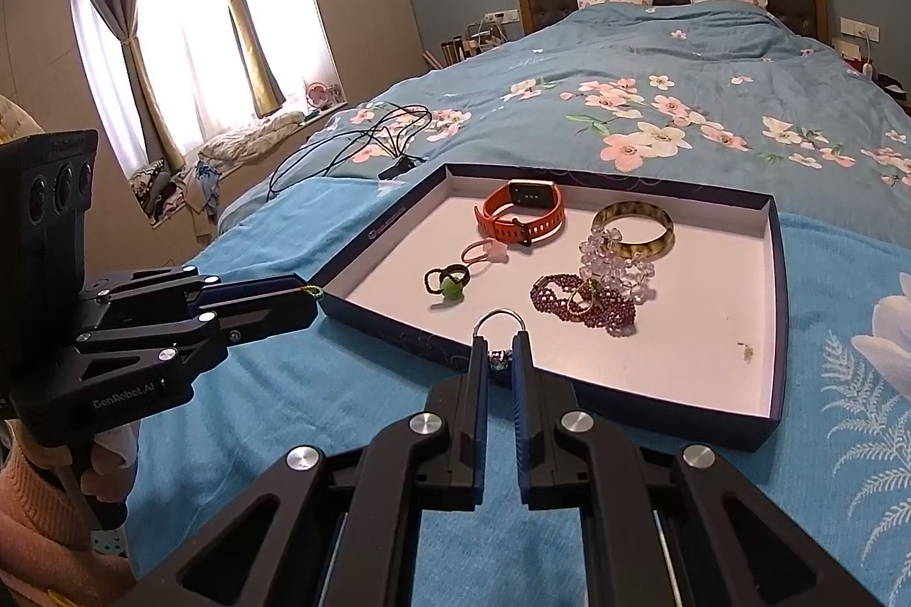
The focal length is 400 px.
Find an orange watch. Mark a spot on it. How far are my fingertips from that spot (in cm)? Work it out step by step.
Where the fingertips would meet: at (499, 360), depth: about 12.9 cm
Orange watch: at (517, 193), depth: about 33.3 cm
Ahead = object depth - fingertip depth = 33.3 - 12.9 = 20.4 cm
Right of the fingertips: about 1.7 cm
Down from the fingertips: about -8.6 cm
Distance = sqrt(ahead^2 + right^2 + down^2) = sqrt(20.4^2 + 1.7^2 + (-8.6)^2) = 22.2 cm
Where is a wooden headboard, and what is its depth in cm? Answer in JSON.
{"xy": [791, 11], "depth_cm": 124.2}
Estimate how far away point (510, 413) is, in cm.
18.9
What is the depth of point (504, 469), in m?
0.165
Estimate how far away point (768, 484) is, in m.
0.122
